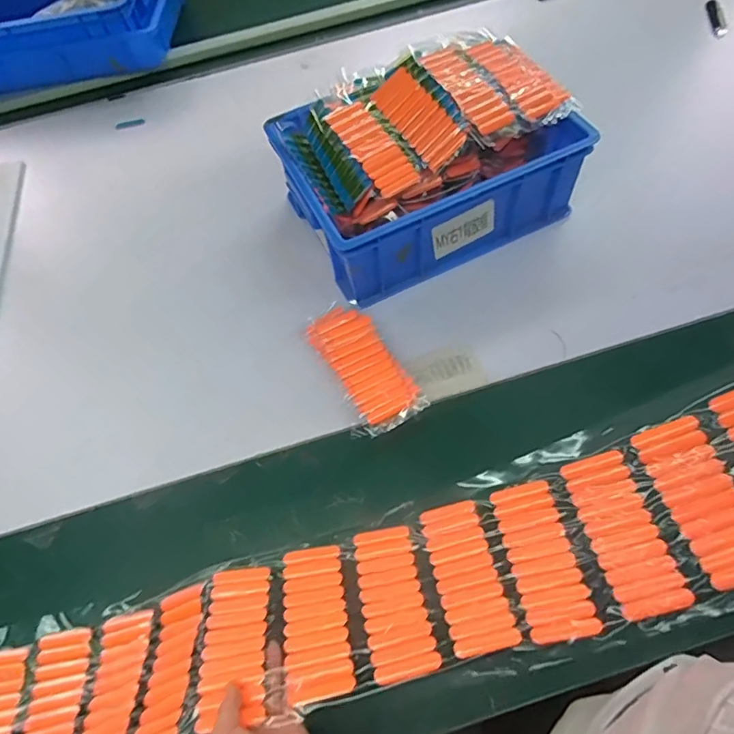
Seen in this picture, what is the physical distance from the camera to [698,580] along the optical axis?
1.541 feet

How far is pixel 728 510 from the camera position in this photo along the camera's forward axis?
48.6 centimetres

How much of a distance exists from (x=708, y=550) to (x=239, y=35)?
4.413ft

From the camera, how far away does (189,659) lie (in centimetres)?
51.6

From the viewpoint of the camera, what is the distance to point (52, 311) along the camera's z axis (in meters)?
0.893

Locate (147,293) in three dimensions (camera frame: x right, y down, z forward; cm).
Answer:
(-42.9, -14.3, 99.7)

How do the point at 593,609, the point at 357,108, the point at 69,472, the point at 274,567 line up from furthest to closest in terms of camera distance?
the point at 69,472 > the point at 357,108 > the point at 274,567 > the point at 593,609

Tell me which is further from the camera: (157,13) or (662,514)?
(157,13)

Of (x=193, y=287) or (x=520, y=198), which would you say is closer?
(x=520, y=198)

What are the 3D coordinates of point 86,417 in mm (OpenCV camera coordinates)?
(-477, 85, 871)

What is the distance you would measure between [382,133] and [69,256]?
62.1 centimetres

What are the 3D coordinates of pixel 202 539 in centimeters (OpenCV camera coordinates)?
(-20.6, 21.6, 64.3)

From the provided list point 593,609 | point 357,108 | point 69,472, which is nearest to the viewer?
point 593,609

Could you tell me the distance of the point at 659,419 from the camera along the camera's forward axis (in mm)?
526

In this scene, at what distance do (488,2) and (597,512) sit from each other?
3.961ft

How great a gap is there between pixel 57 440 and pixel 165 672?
46.9 cm

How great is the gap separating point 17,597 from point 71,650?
0.355ft

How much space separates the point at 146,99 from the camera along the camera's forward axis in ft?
3.577

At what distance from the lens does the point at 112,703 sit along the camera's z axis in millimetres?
542

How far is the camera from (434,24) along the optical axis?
1.157 meters

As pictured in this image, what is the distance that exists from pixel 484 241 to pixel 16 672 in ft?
2.745

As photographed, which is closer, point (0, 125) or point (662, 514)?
point (662, 514)

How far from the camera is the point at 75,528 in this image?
66.2 centimetres
